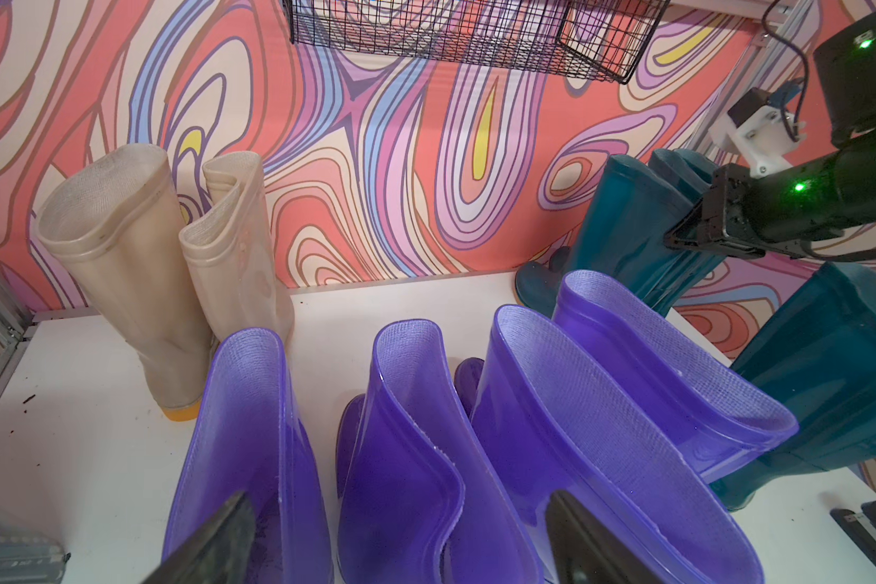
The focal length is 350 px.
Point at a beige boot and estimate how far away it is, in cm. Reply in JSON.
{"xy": [110, 218], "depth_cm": 26.9}
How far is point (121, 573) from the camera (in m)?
0.336
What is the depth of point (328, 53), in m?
0.458
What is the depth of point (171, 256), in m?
0.334
